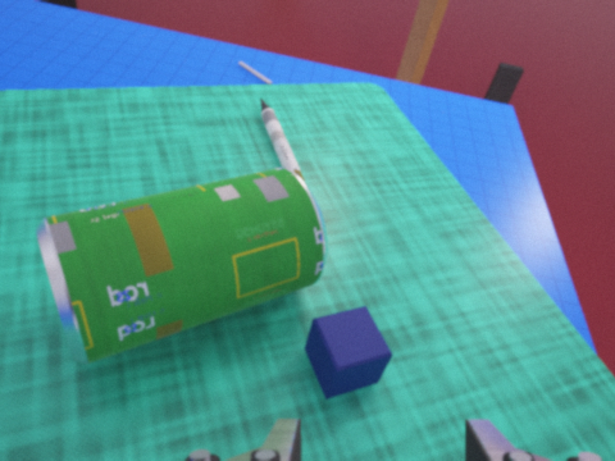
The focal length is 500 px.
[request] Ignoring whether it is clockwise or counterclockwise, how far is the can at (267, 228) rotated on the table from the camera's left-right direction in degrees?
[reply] 29°
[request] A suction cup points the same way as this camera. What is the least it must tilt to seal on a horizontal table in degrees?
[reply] 46°
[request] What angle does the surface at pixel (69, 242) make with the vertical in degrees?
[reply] 83°
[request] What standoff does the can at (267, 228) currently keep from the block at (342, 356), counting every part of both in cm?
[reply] 2.1 centimetres
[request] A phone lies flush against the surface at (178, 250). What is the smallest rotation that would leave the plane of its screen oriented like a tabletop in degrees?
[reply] 33°
